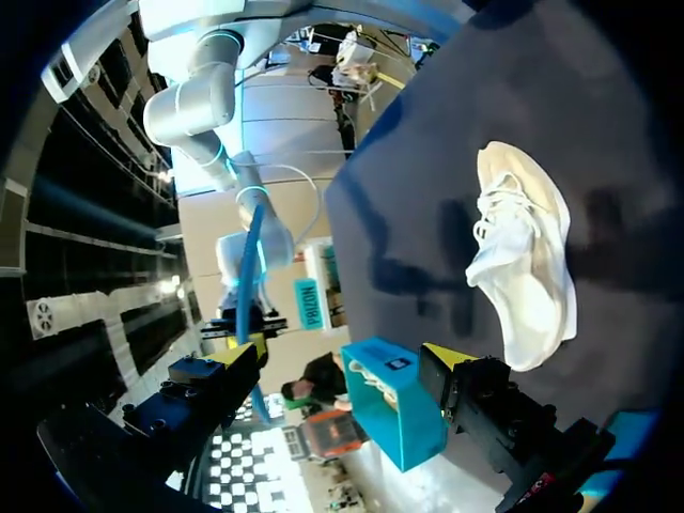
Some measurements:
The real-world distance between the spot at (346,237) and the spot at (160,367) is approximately four hundred eighty centimetres.
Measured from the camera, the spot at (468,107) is twenty-seven centimetres away.
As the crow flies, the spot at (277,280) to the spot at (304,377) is one hundred one centimetres.
